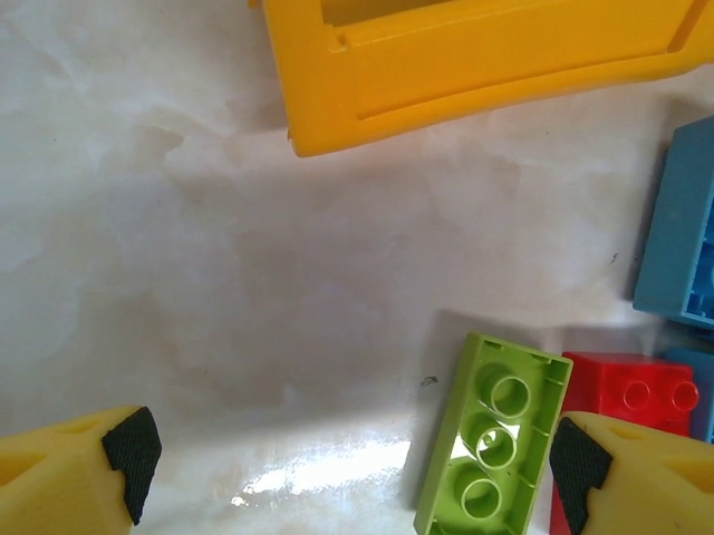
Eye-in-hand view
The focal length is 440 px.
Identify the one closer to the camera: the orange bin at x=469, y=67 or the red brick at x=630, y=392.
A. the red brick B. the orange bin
B. the orange bin
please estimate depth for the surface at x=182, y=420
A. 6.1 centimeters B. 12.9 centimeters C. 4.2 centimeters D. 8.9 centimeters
B. 12.9 centimeters
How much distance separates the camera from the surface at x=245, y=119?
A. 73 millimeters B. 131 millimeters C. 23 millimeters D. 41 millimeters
B. 131 millimeters
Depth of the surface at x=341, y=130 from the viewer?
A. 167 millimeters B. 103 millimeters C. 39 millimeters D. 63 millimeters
B. 103 millimeters
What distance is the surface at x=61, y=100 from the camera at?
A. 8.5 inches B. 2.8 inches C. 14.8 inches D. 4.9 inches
D. 4.9 inches
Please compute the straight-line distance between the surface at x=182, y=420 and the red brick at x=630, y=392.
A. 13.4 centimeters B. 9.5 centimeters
A. 13.4 centimeters
